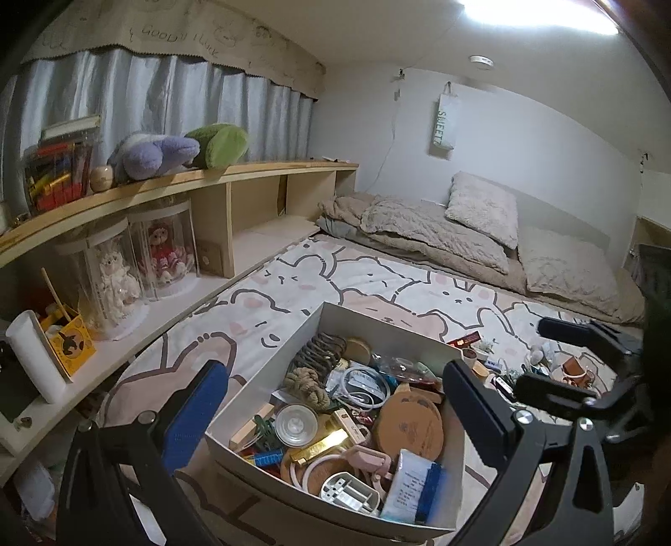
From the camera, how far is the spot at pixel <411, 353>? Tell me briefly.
0.425 m or so.

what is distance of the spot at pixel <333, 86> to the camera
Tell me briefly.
That's 1.168 m.

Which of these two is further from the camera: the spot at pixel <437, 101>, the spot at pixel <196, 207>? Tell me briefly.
It's the spot at pixel <437, 101>.

